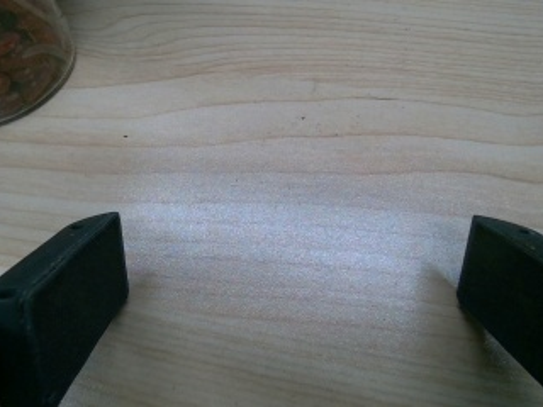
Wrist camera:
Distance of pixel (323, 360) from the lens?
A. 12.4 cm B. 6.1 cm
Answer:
A. 12.4 cm
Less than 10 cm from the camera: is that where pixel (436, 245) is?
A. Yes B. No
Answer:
B. No
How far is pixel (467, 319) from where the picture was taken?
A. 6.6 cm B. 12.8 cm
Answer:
B. 12.8 cm
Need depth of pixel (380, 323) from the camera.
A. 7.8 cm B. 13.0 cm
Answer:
B. 13.0 cm
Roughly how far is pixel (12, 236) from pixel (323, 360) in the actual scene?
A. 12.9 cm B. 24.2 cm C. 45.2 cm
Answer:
A. 12.9 cm
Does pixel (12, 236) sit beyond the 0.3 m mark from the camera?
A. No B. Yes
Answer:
A. No
